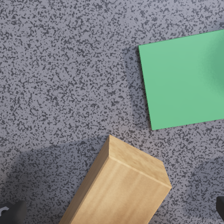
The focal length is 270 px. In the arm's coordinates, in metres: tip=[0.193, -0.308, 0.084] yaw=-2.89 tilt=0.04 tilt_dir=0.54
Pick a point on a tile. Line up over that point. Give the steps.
Tile: at (190, 79)
Spot straight below the gripper: (119, 165)
Gap right in the picture: about 0.040 m
Gap up in the picture: about 0.039 m
Picture right, in the arm's axes = (cos(yaw), sin(yaw)) = (cos(-2.89), sin(-2.89)) = (-0.969, -0.249)
Picture up, in the arm's axes = (-sin(yaw), cos(yaw)) = (0.249, -0.969)
Move = gap right * picture right + gap up * picture up = 0.040 * (-0.969, -0.249) + 0.039 * (0.249, -0.969) = (-0.029, -0.048) m
New position = tip + move = (0.193, -0.308) + (-0.029, -0.048) = (0.164, -0.356) m
Distance to move = sqrt((-0.029)^2 + (-0.048)^2) = 0.056 m
Lined up already (within 0.02 m)? 0.056 >= 0.02, so no
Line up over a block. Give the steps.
Block: at (118, 190)
Spot straight below the gripper: (119, 165)
Gap right in the picture: about -0.001 m
Gap up in the picture: about -0.013 m
Picture right, in the arm's axes = (cos(yaw), sin(yaw)) = (cos(-2.89), sin(-2.89)) = (-0.969, -0.249)
Picture up, in the arm's axes = (-sin(yaw), cos(yaw)) = (0.249, -0.969)
Move = gap right * picture right + gap up * picture up = -0.001 * (-0.969, -0.249) + (-0.013) * (0.249, -0.969) = (-0.002, 0.013) m
New position = tip + move = (0.193, -0.308) + (-0.002, 0.013) = (0.191, -0.295) m
Distance to move = sqrt((-0.002)^2 + 0.013^2) = 0.013 m
Lined up already (within 0.02 m)? 0.013 < 0.02, so yes
